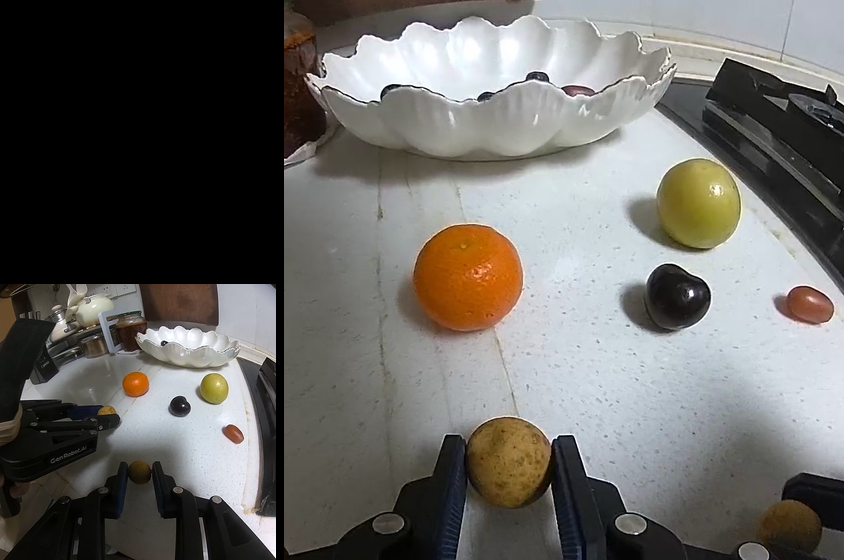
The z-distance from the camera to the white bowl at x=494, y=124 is 21 centimeters.
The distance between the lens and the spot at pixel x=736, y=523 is 12 centimeters.
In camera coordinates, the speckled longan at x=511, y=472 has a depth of 10 centimeters.
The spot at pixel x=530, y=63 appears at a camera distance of 39 centimeters.
